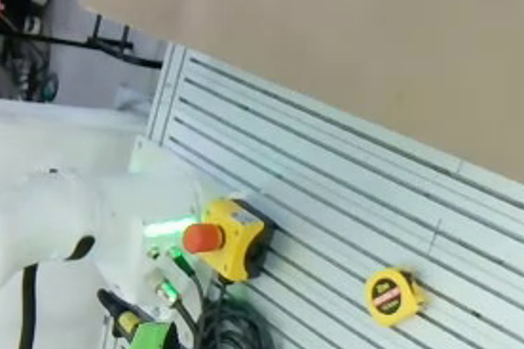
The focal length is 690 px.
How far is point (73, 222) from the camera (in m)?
0.786
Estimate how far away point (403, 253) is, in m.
0.731
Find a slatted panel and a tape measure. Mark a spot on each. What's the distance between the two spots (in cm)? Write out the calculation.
Slatted panel: at (505, 236), depth ≈ 65.6 cm
Tape measure: at (390, 296), depth ≈ 71.4 cm
Gap across the image ≈ 13.2 cm
Depth gap = 71.4 - 65.6 = 5.8 cm
Straight-line distance = √(gap across the image² + depth gap²) = √(13.2² + 5.8²) = 14.4 cm
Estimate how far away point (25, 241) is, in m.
0.724
